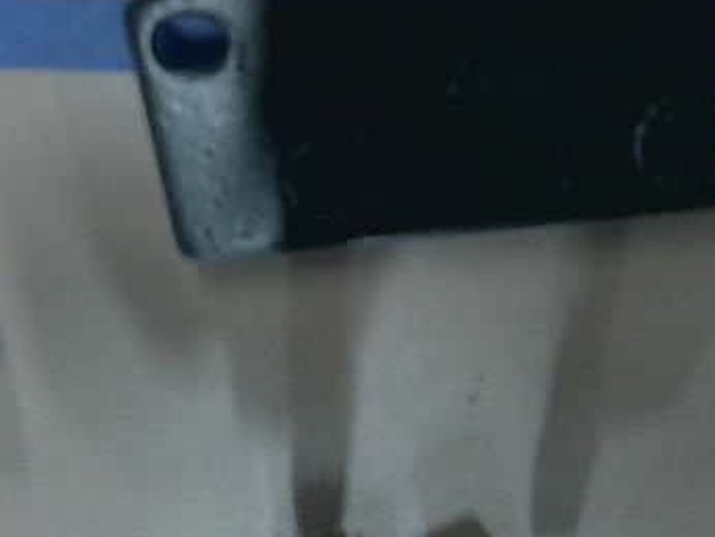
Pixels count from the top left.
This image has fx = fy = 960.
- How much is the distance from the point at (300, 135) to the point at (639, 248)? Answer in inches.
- roughly 2.1 inches
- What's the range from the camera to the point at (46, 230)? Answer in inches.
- roughly 5.4 inches
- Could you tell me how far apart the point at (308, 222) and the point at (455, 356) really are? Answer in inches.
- roughly 1.5 inches
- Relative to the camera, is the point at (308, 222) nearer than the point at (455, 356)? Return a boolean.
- true
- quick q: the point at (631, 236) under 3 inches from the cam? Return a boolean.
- false
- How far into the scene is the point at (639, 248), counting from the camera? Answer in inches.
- roughly 5.5 inches
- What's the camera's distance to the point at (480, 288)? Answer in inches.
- roughly 5.6 inches
